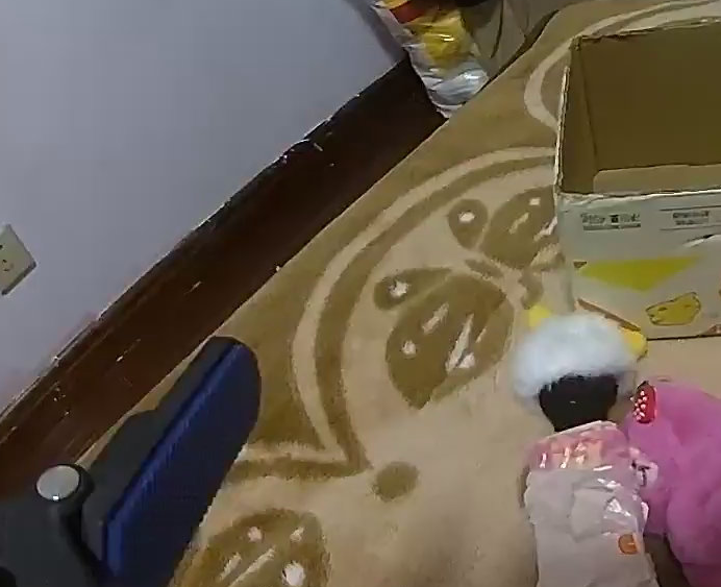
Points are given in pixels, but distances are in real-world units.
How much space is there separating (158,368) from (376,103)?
74.7 centimetres

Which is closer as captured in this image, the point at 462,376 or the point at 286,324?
the point at 462,376

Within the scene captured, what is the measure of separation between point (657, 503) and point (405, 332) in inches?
7.76

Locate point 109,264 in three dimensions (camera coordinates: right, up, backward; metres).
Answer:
(-0.468, 0.033, -1.133)

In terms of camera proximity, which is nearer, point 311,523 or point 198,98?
point 311,523

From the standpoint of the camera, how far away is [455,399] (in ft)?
1.14

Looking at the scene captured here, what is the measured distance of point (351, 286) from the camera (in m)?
0.44

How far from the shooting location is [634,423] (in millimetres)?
257

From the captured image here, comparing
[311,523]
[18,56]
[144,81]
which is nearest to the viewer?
[311,523]

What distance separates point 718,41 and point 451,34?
97.2 cm

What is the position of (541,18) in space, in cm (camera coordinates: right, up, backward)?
(35.6, 55.7, -118.2)

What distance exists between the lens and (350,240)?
0.48 m

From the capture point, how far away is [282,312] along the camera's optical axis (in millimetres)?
451

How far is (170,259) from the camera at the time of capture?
47.61 inches

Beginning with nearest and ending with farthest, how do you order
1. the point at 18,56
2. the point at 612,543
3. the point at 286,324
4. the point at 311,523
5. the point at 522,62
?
1. the point at 612,543
2. the point at 311,523
3. the point at 286,324
4. the point at 522,62
5. the point at 18,56

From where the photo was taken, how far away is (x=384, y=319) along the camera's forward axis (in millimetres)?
414

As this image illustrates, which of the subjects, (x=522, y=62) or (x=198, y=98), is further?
(x=198, y=98)

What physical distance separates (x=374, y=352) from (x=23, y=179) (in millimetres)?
837

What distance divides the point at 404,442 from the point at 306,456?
0.203 ft

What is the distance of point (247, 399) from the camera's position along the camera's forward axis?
4.10 inches

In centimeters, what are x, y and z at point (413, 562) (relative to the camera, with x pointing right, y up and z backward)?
(1.7, -12.7, -28.4)

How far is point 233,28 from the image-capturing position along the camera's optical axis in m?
1.12

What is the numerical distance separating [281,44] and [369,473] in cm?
106.2
